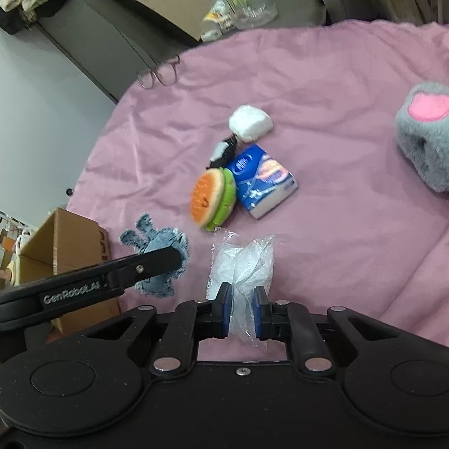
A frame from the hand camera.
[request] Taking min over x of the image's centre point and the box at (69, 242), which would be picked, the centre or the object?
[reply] the object
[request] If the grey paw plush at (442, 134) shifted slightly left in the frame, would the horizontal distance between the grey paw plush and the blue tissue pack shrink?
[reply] yes
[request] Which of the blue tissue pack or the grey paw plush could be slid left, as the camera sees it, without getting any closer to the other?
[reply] the blue tissue pack
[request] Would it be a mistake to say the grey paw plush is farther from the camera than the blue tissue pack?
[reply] yes
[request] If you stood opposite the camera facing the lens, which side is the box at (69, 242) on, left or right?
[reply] right
